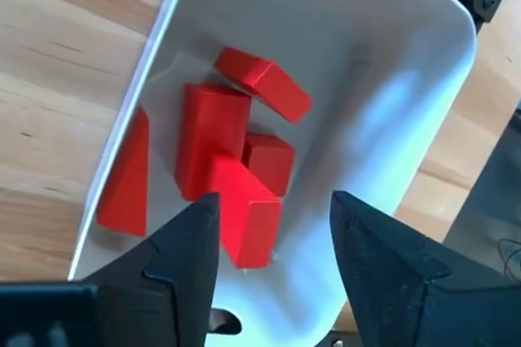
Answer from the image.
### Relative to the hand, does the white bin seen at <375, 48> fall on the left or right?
right

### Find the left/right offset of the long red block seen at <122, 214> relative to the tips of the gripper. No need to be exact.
left 3 in

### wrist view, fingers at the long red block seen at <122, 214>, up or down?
down

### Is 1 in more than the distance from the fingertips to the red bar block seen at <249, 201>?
no

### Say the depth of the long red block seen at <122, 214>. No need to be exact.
7 in

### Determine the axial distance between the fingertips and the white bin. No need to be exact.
6 in

